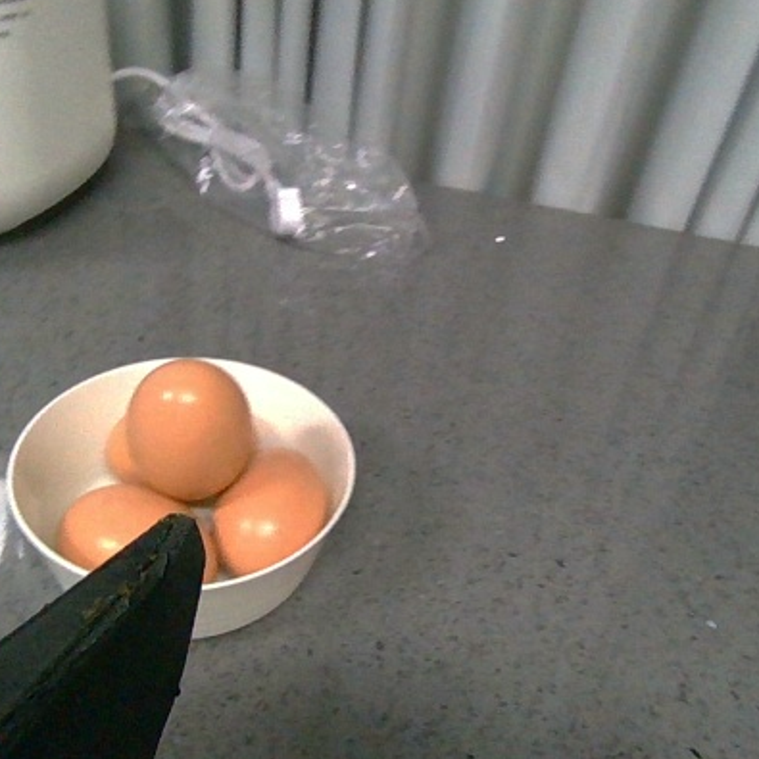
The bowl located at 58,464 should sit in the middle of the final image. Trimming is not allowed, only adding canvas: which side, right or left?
left

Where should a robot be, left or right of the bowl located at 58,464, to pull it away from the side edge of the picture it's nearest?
right

